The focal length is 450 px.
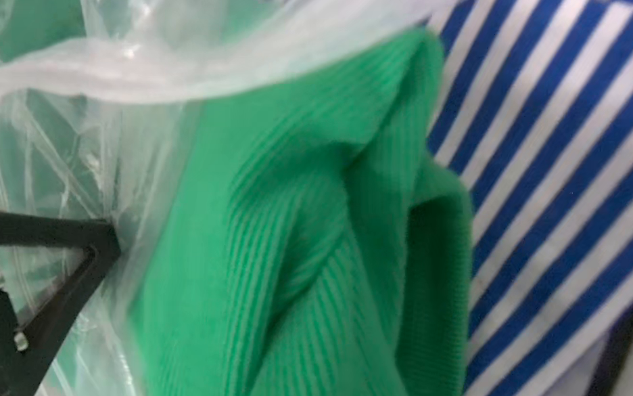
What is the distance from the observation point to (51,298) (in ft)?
0.487

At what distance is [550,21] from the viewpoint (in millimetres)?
136

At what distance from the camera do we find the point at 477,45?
144 millimetres

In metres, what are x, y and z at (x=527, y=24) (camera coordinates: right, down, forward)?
(0.056, -0.043, 0.139)

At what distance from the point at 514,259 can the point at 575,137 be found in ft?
0.113

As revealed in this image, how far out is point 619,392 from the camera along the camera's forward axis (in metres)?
0.131

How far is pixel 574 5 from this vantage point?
133 mm

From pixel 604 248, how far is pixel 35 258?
7.08 inches

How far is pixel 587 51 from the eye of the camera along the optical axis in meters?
0.132

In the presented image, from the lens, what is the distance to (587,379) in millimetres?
134

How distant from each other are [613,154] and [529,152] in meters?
0.019

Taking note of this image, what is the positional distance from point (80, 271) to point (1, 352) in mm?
55

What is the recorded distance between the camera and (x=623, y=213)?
0.422 feet

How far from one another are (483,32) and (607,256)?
6.7 cm

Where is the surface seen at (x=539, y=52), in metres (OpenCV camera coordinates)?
(0.059, -0.036, 0.138)

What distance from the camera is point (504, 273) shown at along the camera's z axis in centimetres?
14.3

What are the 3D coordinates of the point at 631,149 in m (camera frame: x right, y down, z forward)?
(0.078, -0.010, 0.128)
